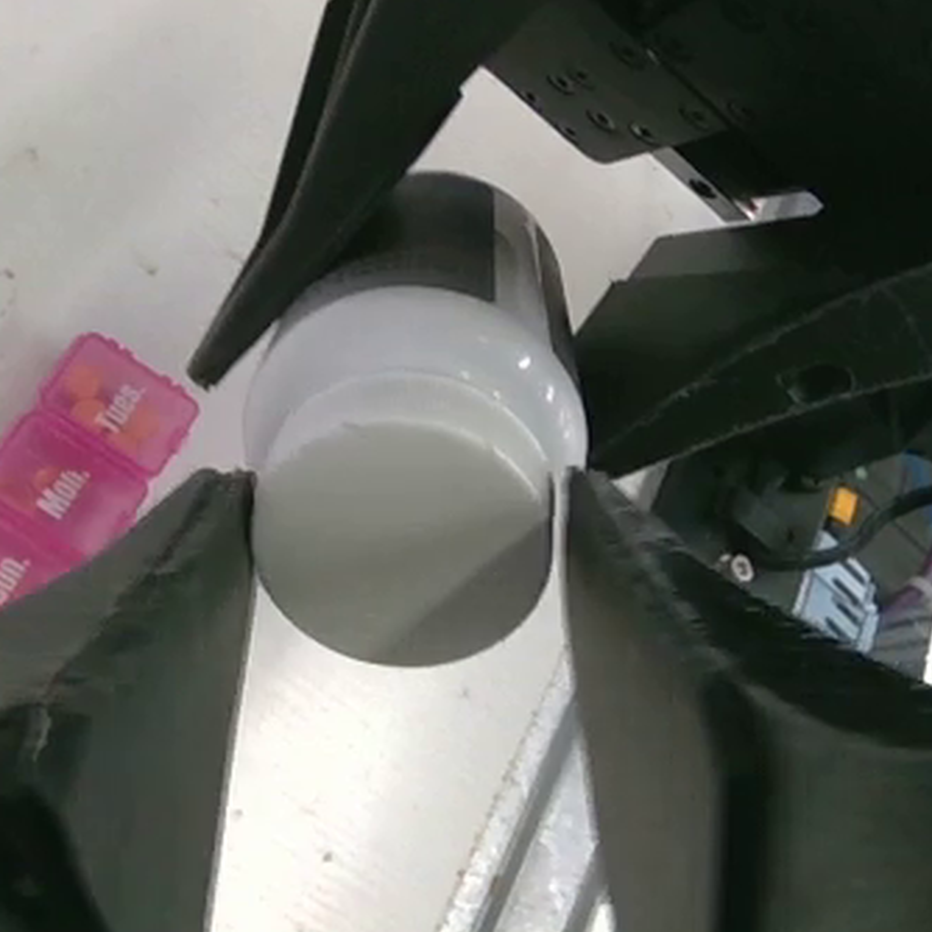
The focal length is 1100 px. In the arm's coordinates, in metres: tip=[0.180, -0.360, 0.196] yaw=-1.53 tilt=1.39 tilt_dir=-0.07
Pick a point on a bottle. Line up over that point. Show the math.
Bottle: pixel (414, 417)
Going straight down, the gripper lands at: (406, 492)
Offset right in the image ≈ -0.010 m
Offset up in the image ≈ 0.001 m
Image right, in the arm's axes = (cos(yaw), sin(yaw)) = (cos(-1.53), sin(-1.53)) = (0.041, -0.999)
Image up, in the arm's axes = (-sin(yaw), cos(yaw)) = (0.999, 0.041)
Move = offset right × image right + offset up × image up = -0.010 × (0.041, -0.999) + 0.001 × (0.999, 0.041) = (0.001, 0.010) m
Target = tip + move = (0.180, -0.360) + (0.001, 0.010) = (0.181, -0.350) m
Distance to move = √(0.001² + 0.010²) = 0.010 m
Lined up to begin with (within 0.02 m)? 0.010 < 0.02, so yes
